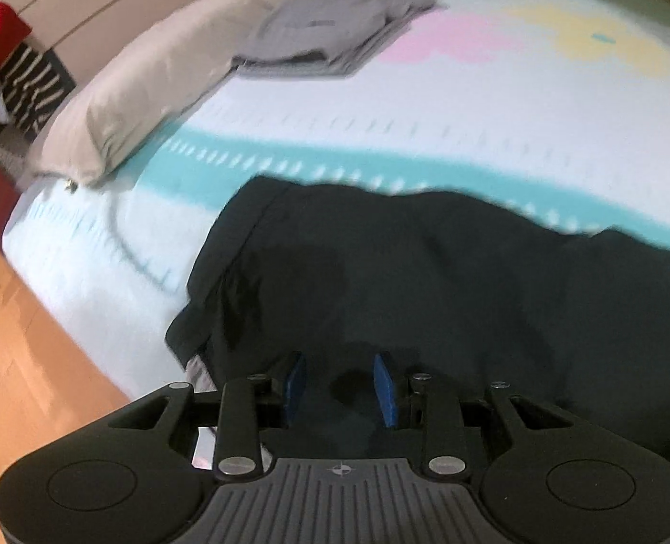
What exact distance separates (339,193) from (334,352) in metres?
0.09

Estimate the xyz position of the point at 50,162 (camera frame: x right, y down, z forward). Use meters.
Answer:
(-0.368, -0.145, 0.336)

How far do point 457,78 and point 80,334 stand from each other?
1.458 feet

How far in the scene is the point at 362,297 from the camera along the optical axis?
180 millimetres

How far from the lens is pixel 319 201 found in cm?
20.9

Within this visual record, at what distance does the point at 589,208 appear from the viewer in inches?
8.33

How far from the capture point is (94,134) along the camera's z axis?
0.992ft

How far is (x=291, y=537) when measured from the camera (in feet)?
0.14

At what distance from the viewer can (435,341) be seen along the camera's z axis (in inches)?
6.36

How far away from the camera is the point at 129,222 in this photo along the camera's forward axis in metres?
0.30

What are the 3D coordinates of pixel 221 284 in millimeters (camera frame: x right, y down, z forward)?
(-67, 7, 203)

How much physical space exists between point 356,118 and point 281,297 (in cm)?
20.3

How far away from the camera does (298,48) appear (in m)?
0.36

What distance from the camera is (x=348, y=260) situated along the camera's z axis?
18.8 centimetres

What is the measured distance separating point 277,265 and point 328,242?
0.03m

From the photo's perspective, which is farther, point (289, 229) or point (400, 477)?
point (289, 229)

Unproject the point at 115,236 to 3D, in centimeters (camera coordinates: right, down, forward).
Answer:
(-20.3, -3.4, 28.5)

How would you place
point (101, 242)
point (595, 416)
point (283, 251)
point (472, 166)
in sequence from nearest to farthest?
point (595, 416) → point (283, 251) → point (472, 166) → point (101, 242)

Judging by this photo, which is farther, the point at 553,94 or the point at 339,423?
the point at 553,94

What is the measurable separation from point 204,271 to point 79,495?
0.578ft

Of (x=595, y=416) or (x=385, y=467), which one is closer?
(x=385, y=467)

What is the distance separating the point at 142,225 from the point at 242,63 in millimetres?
264

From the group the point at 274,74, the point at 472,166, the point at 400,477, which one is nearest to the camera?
the point at 400,477
